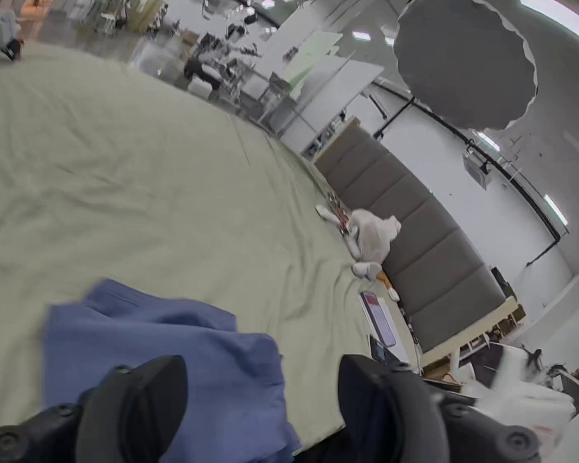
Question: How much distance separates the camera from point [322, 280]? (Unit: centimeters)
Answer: Roughly 49.4 cm.

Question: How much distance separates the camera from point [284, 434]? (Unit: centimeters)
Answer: Roughly 18.1 cm.

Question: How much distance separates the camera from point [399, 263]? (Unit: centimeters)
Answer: Roughly 85.1 cm.

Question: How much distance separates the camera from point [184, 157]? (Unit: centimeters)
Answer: Roughly 44.4 cm.

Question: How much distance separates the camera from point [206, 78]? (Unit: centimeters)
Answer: Roughly 306.7 cm.

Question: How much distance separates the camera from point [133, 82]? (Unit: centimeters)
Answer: Roughly 54.9 cm.

